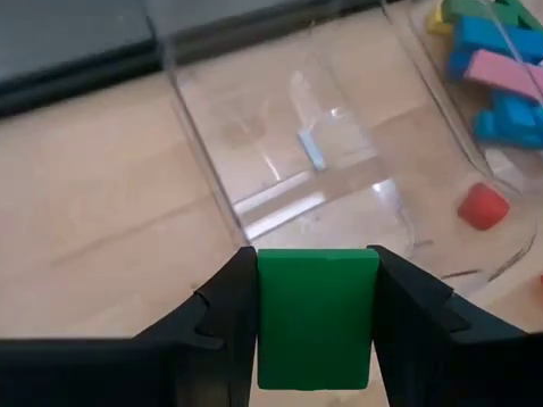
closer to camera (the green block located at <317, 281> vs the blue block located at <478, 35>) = the green block
